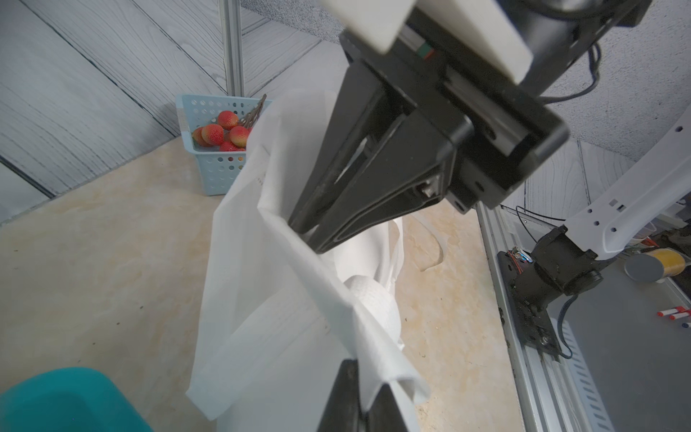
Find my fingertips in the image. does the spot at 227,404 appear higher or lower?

Lower.

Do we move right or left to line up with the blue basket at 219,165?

Left.

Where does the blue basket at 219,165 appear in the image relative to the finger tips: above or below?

Above.

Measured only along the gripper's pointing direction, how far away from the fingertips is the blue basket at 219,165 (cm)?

32.0 cm.

